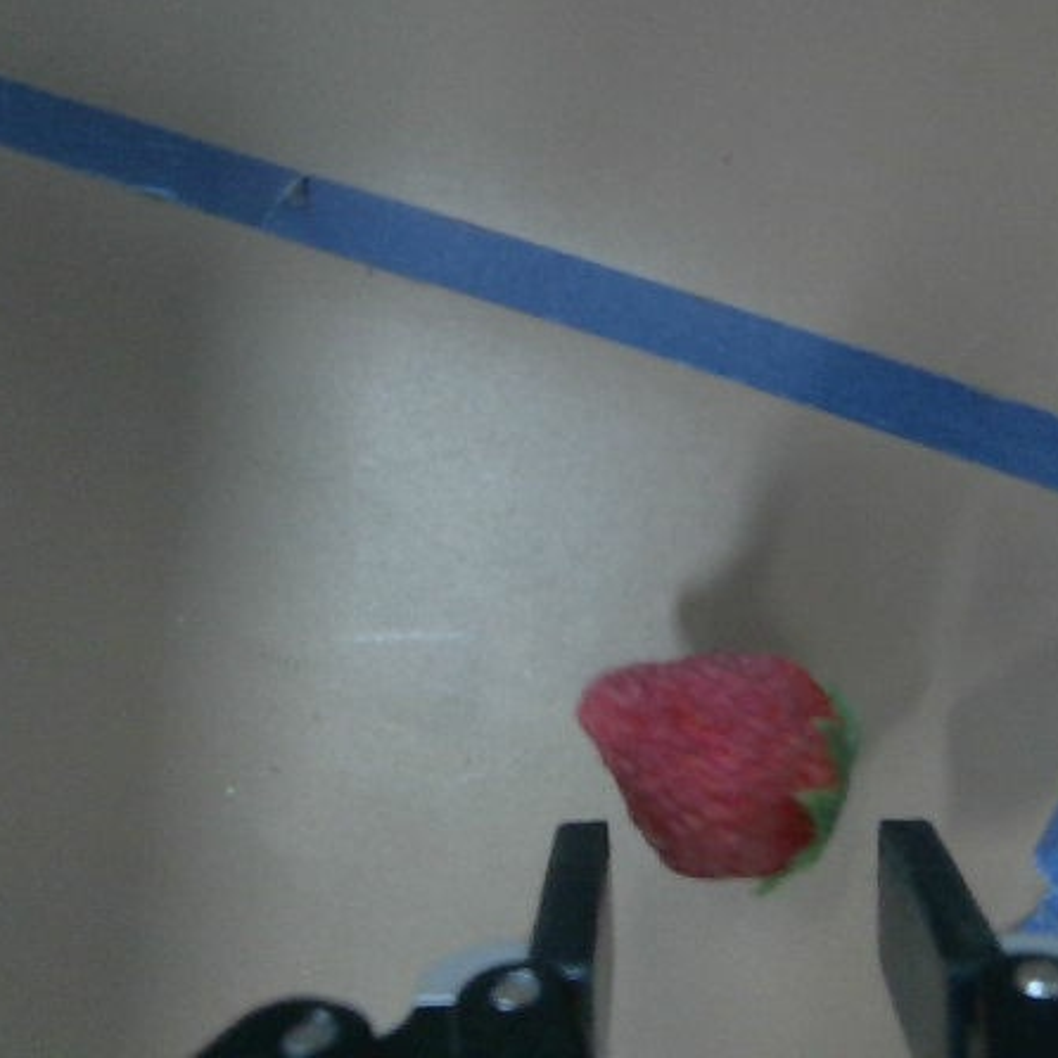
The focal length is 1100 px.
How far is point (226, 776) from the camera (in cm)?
18.8
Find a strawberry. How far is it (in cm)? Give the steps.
Location: (719, 765)
Endpoints: (608, 768), (850, 768)
Span in pixels = 850 - 608 = 242 px
Physical span ≈ 3.3 cm
Distance from the camera = focal length · physical span / span in pixels = 1100 · 3.3 / 242 = 15.0 cm
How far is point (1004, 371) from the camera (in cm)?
14.6
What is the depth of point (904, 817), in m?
0.168
